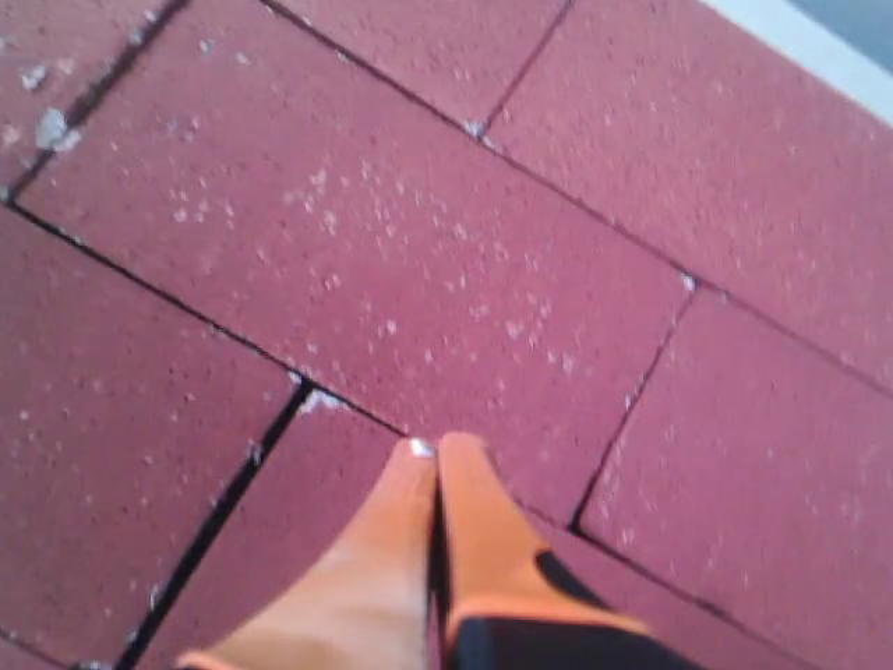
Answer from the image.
Operator: How far in the gripper's pointing direction does the brick joint at (350, 405) lie beyond the fingertips in cm?
Robot: 12.4
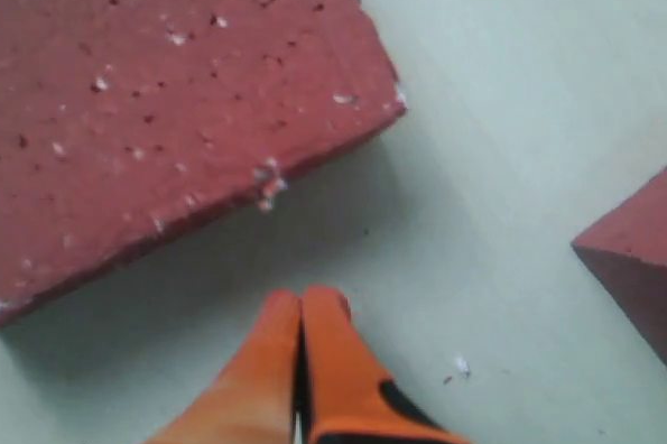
Operator: How far in the gripper's pointing direction does the paved brick at (633, 258) lie beyond the fingertips in cm?
Robot: 0.5
